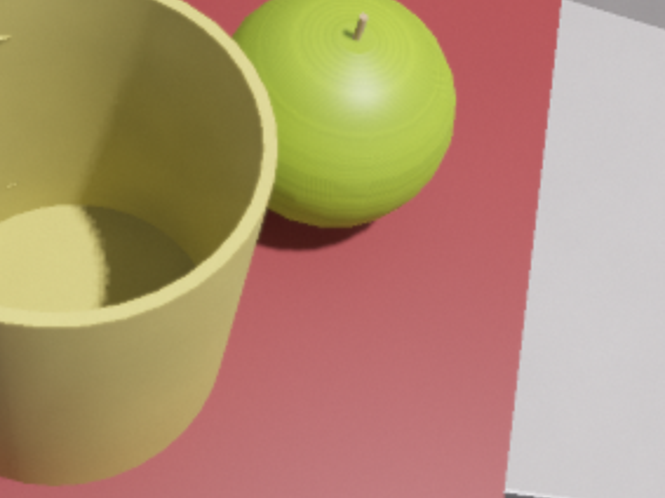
**Question:** how far is it the spot at (27,470) to the mug at (57,207)
**Answer:** 8.4 centimeters

**Question:** How far is it from the spot at (90,384) over to the spot at (551,337)?
**Answer:** 28.1 centimeters

**Question:** What's the depth to the mug at (57,207)?
**Answer:** 35.1 centimeters

**Question:** Give me the depth of the spot at (27,470).
**Answer:** 30.7 centimeters

**Question:** Could you work out the distance between the spot at (309,419) and the spot at (269,19)?
**Answer:** 12.0 centimeters

**Question:** Does the spot at (334,283) sit beyond the 60 centimeters mark from the camera?
**Answer:** no

